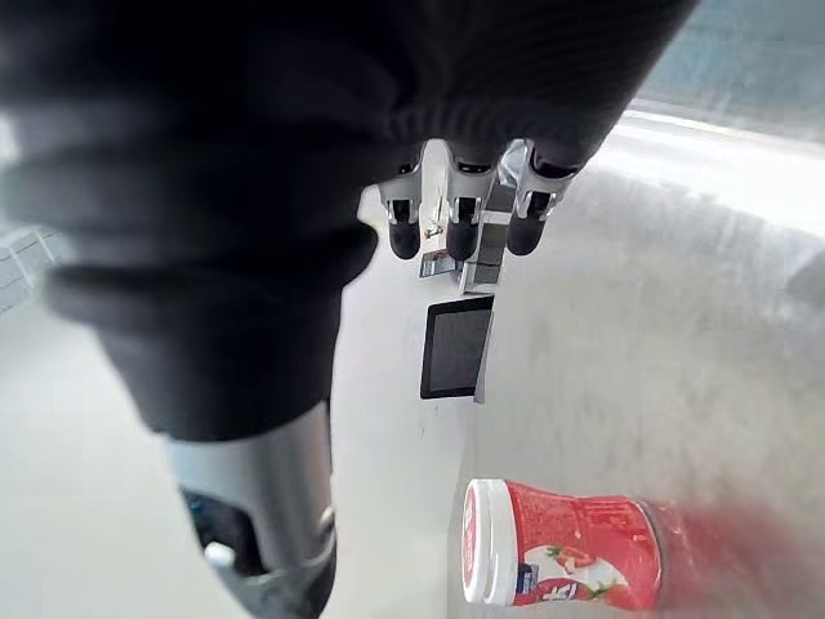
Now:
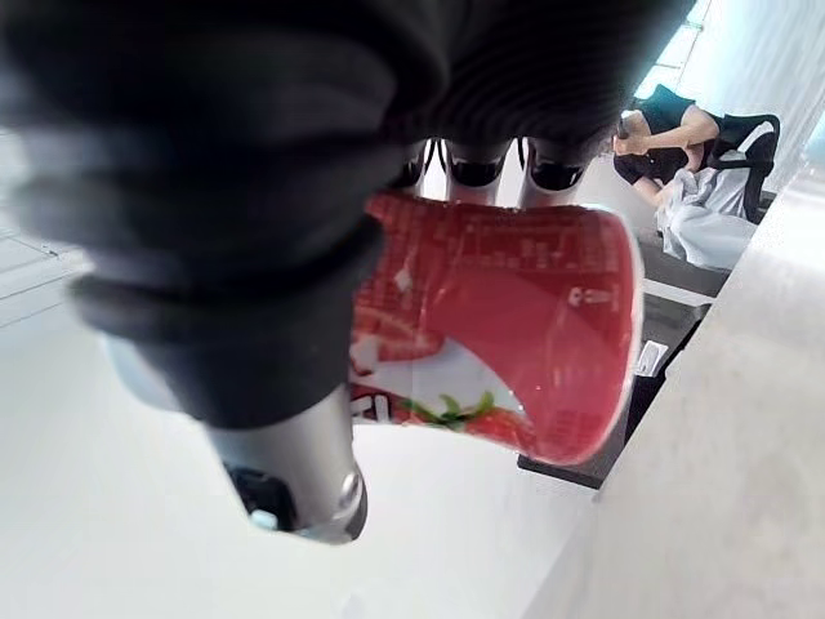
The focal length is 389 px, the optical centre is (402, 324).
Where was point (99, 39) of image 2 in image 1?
on the gripper
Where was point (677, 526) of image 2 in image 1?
[510, 402]
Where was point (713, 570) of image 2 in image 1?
[527, 420]
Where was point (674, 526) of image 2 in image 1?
[509, 403]
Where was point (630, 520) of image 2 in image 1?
[491, 412]
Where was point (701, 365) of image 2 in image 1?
[508, 285]
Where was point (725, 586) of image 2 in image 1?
[532, 426]
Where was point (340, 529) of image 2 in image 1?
on the gripper
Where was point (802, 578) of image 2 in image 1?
[558, 402]
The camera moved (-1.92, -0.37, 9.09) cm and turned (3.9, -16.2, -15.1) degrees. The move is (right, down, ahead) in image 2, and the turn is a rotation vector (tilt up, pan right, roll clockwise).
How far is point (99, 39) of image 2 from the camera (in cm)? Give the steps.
Match in image 1: it moves with the camera, so can't triangulate
Estimated depth ≈ 3.7 cm
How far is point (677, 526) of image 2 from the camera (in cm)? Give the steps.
Match in image 1: (510, 402)
Lens distortion: small
With the camera's turn undone = (510, 402) rotated by (-3.9, 16.2, 15.1) degrees = (612, 487)
Parallax in x = 612 - 677 = -65 px
Pixels from centre = 612 - 402 = 210 px
Depth = (focal length × move right - pixels from centre × move ahead) / parallax = (389 × (-1.92) - 210 × 9.09) / (-65) = (-746.88 - 1908.9) / (-65) = -2655.78 / (-65) = 40.9 cm
